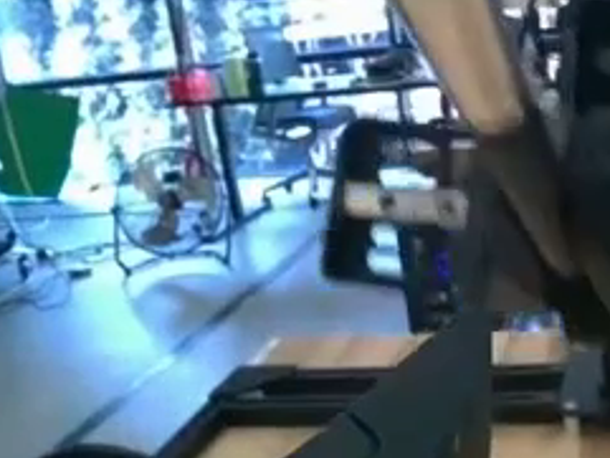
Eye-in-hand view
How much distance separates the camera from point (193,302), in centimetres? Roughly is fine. 365
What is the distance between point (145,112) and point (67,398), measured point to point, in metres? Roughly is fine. 2.06
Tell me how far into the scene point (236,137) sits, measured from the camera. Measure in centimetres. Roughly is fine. 448
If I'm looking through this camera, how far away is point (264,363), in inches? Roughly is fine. 33
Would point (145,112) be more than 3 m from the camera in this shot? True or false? True
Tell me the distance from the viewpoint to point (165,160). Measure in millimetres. 4381
